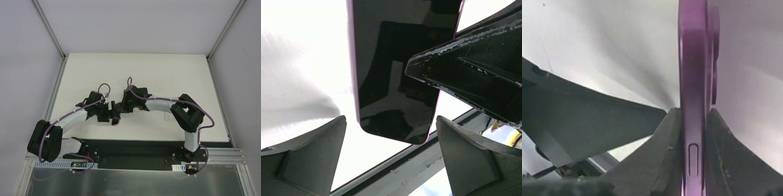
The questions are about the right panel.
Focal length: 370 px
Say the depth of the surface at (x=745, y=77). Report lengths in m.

0.167 metres

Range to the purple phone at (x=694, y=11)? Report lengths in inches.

3.5 inches

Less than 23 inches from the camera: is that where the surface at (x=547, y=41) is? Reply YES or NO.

YES

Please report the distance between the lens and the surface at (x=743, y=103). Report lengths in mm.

177 millimetres

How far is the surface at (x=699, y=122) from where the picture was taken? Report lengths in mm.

108 millimetres

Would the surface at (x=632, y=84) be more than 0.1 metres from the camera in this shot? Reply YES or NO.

YES

